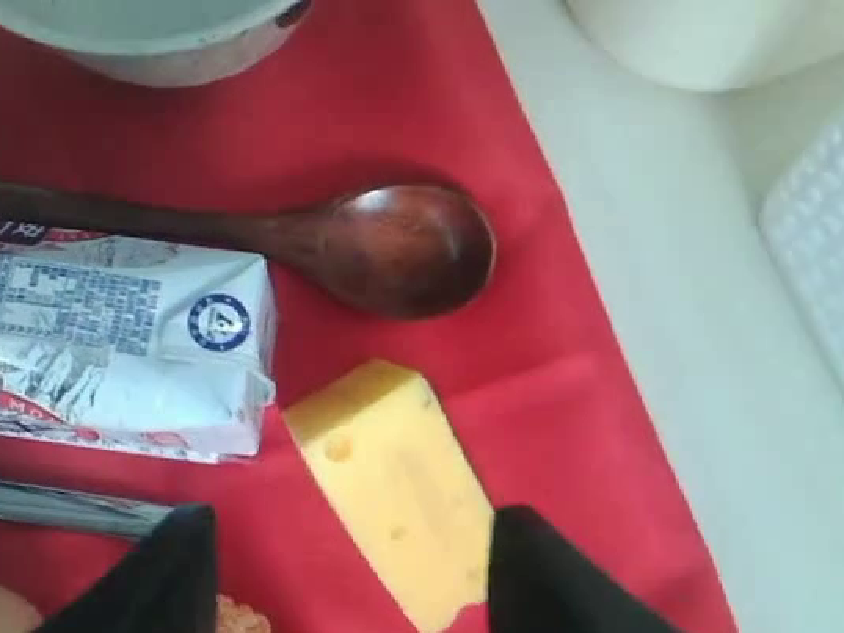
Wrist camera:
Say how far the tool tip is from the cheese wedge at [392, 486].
6.6 cm.
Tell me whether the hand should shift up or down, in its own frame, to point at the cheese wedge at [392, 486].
Down.
